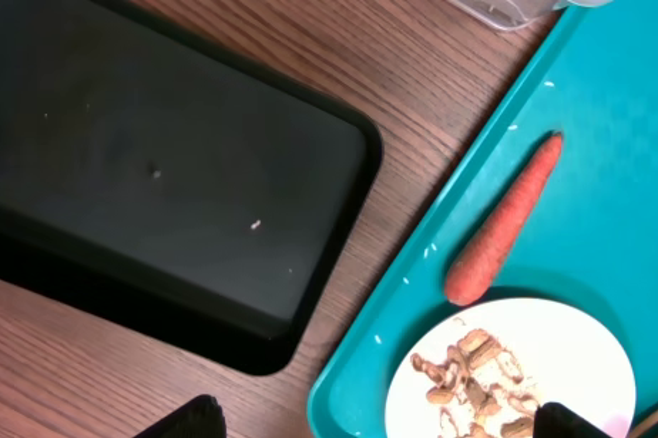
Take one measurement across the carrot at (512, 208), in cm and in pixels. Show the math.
Physical size ~ 12.9 cm
Edge pixels: (453, 303), (560, 135)
Apparent size = sqrt((560 - 453)**2 + (303 - 135)**2) = 199 px
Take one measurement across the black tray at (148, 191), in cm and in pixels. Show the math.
Physical size ~ 19.2 cm
Edge pixels: (73, 304), (179, 28)
Apparent size = sqrt((179 - 73)**2 + (304 - 28)**2) = 296 px
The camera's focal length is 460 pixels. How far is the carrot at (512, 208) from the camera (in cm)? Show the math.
Distance = focal length * physical size / apparent size = 460 * 12.9 / 199 = 29.8 cm
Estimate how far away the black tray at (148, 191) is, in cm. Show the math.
Distance = focal length * physical size / apparent size = 460 * 19.2 / 296 = 29.8 cm
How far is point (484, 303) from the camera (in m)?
0.322
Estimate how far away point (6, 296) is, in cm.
33.3
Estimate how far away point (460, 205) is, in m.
0.318
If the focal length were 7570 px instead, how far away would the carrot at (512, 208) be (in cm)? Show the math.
Distance = focal length * physical size / apparent size = 7570 * 12.9 / 199 = 490.7 cm
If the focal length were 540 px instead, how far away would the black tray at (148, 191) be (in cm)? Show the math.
Distance = focal length * physical size / apparent size = 540 * 19.2 / 296 = 35.0 cm
